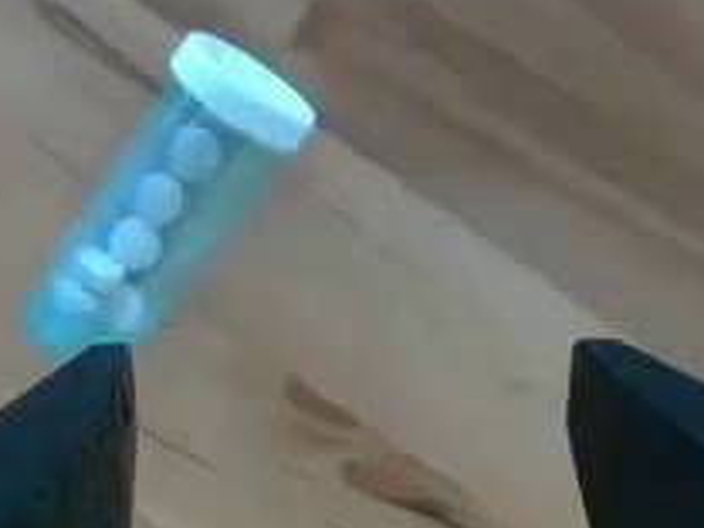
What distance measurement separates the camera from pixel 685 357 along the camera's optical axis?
22.2cm

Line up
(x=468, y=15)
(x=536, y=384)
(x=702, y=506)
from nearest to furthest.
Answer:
1. (x=702, y=506)
2. (x=468, y=15)
3. (x=536, y=384)

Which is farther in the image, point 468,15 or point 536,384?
point 536,384

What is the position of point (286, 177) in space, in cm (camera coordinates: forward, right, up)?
(21.0, -1.3, 1.7)

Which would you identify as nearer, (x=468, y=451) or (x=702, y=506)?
(x=702, y=506)

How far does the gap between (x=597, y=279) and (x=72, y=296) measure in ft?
0.337

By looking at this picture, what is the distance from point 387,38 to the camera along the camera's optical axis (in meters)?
0.203

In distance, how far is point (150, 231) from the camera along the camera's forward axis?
211 millimetres

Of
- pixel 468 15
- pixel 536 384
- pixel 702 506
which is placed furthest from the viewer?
pixel 536 384

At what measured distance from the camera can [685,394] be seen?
9.7cm

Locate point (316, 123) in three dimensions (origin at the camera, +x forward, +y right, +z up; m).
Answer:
(0.207, -0.007, 0.027)

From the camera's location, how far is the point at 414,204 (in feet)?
0.696

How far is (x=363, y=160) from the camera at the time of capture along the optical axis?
209 millimetres

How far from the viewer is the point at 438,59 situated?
0.669ft

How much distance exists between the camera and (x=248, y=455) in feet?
0.745

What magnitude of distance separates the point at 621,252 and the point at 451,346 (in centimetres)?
3.7

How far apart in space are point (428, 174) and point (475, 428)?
0.053m

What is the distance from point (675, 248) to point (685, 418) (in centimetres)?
13.1

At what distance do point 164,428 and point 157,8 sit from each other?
0.279 feet

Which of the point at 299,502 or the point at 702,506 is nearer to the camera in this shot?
the point at 702,506

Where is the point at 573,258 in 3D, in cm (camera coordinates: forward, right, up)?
(21.6, 4.2, 0.1)

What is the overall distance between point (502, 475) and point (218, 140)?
0.090 meters

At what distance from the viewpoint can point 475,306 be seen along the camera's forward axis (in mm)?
218
